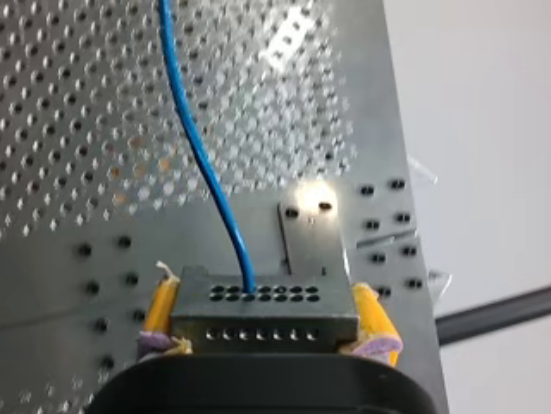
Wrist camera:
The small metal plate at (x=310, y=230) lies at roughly 432 millimetres from the camera.
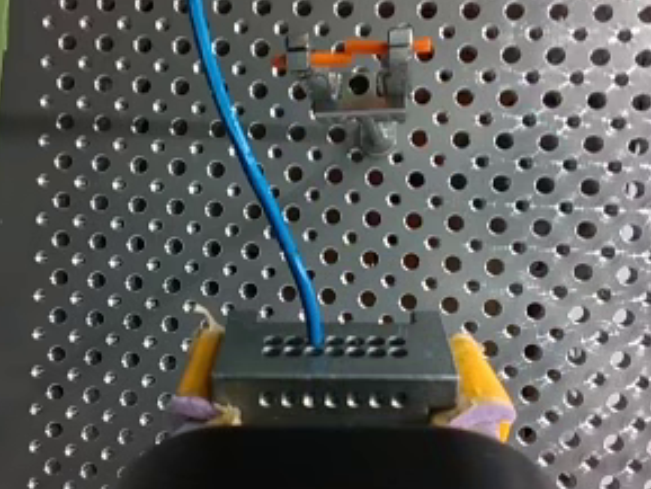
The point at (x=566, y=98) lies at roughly 316 millimetres from the camera.
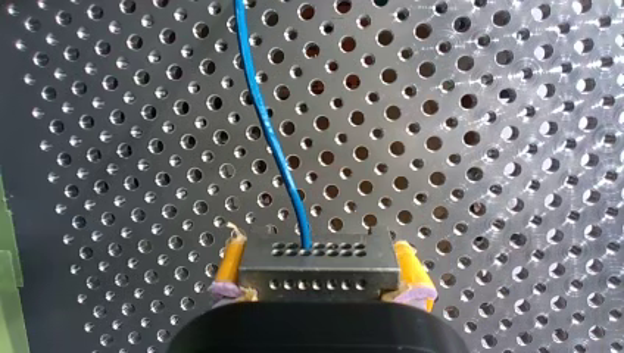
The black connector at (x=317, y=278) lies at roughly 108 millimetres from the camera.
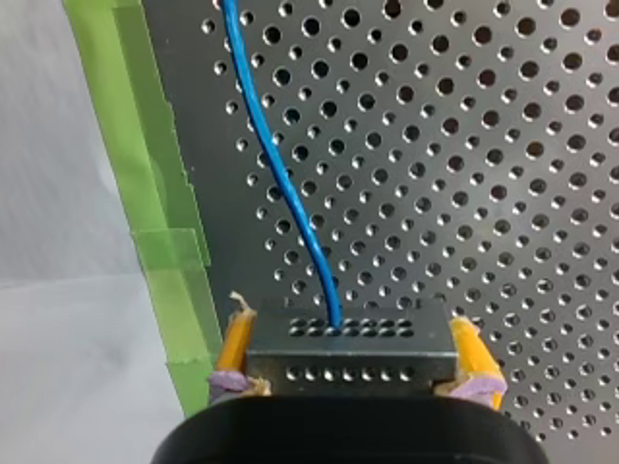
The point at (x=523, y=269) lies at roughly 321 millimetres from the camera.
